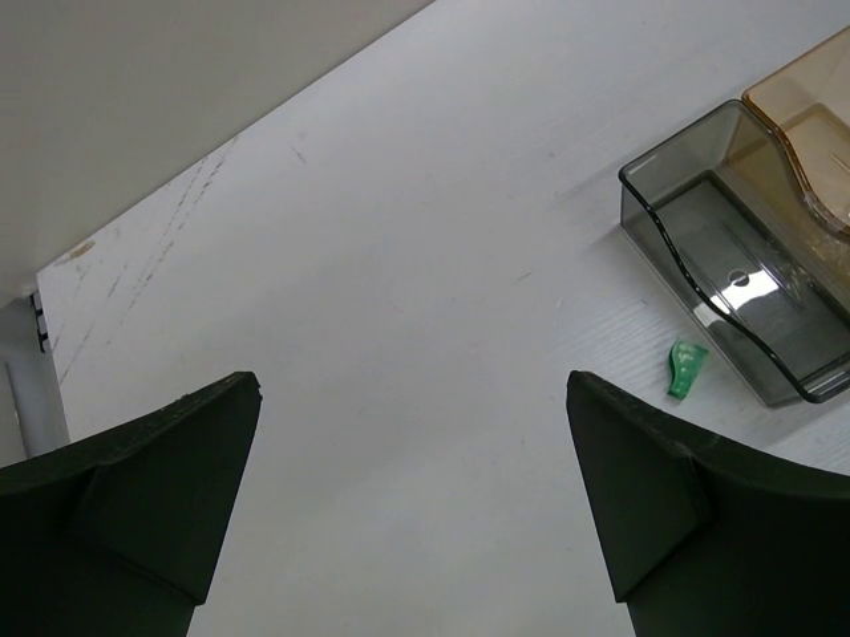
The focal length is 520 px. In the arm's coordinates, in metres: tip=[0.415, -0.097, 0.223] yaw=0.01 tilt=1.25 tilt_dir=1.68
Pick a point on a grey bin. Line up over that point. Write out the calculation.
Grey bin: at (691, 226)
Where the gripper would land: (513, 454)
Error right in the picture ≈ 0.128 m
Error up in the picture ≈ 0.144 m
Picture right, in the arm's axes = (cos(yaw), sin(yaw)) = (cos(0.01), sin(0.01)) = (1.000, 0.010)
Picture up, in the arm's axes = (-sin(yaw), cos(yaw)) = (-0.010, 1.000)
Move = error right · picture right + error up · picture up = 0.128 · (1.000, 0.010) + 0.144 · (-0.010, 1.000) = (0.127, 0.145) m
New position = tip + move = (0.415, -0.097) + (0.127, 0.145) = (0.542, 0.048) m
Distance to move = √(0.127² + 0.145²) = 0.193 m
Lined up already (within 0.02 m)? 0.193 ≥ 0.02, so no
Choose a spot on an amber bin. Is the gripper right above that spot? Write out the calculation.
Amber bin: at (817, 120)
Where the gripper would land: (513, 454)
Error right in the picture ≈ 0.216 m
Error up in the picture ≈ 0.207 m
Picture right, in the arm's axes = (cos(yaw), sin(yaw)) = (cos(0.01), sin(0.01)) = (1.000, 0.010)
Picture up, in the arm's axes = (-sin(yaw), cos(yaw)) = (-0.010, 1.000)
Move = error right · picture right + error up · picture up = 0.216 · (1.000, 0.010) + 0.207 · (-0.010, 1.000) = (0.214, 0.209) m
New position = tip + move = (0.415, -0.097) + (0.214, 0.209) = (0.629, 0.112) m
Distance to move = √(0.214² + 0.209²) = 0.299 m
Lined up (within 0.02 m)? 0.299 ≥ 0.02, so no
